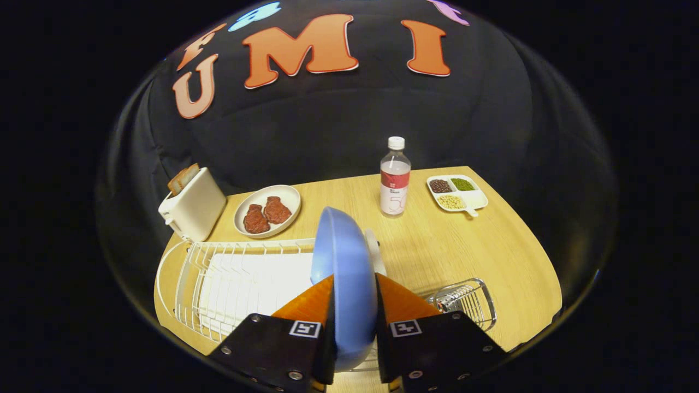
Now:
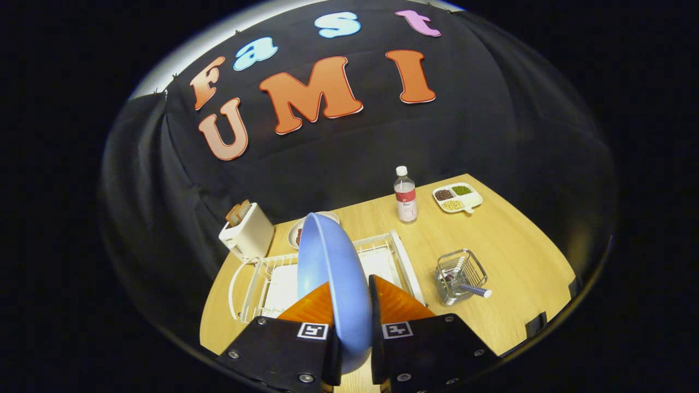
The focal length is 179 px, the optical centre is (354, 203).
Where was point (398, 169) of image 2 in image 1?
[392, 140]
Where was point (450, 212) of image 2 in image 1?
[448, 210]
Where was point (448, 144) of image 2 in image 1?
[453, 128]
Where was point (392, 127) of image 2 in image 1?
[390, 93]
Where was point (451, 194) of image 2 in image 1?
[450, 187]
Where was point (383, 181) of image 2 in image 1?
[367, 155]
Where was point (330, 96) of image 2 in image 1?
[319, 50]
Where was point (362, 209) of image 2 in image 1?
[333, 189]
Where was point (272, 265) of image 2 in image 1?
[211, 252]
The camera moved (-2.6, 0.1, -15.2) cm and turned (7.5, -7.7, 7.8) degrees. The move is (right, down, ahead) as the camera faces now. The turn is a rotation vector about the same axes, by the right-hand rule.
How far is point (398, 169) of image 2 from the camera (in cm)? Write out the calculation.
Same point in image 1: (392, 140)
Lens distortion: too large to triangulate
Estimated depth ~ 46.1 cm
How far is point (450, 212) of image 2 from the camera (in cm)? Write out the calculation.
Same point in image 1: (448, 210)
Lens distortion: too large to triangulate
Estimated depth ~ 50.0 cm
